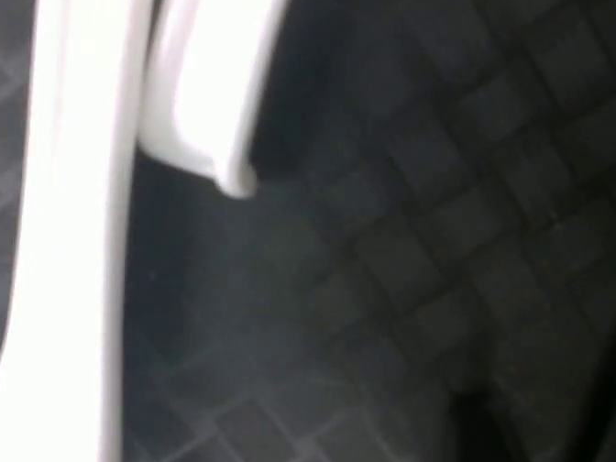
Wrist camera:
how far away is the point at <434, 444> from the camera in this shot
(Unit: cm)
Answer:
11.2 centimeters
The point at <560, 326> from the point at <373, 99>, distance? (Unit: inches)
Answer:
1.5 inches
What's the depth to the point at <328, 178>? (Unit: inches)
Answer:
4.1 inches
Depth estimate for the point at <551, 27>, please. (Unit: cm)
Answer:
9.9 centimeters
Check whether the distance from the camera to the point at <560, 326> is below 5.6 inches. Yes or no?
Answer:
yes
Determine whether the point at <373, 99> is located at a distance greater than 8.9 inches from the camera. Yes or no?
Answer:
no
